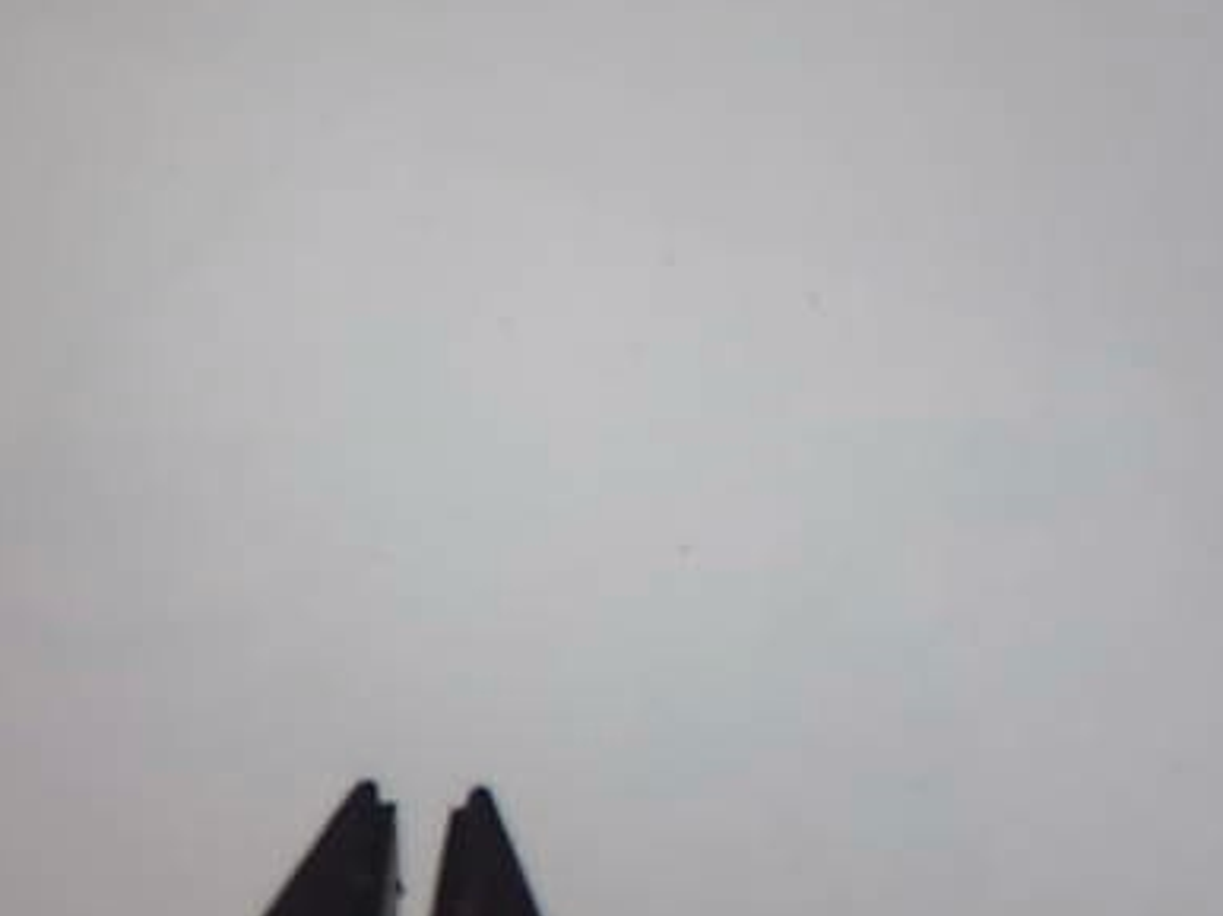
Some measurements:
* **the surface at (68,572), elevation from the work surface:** 0 cm
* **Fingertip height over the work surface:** 12 cm
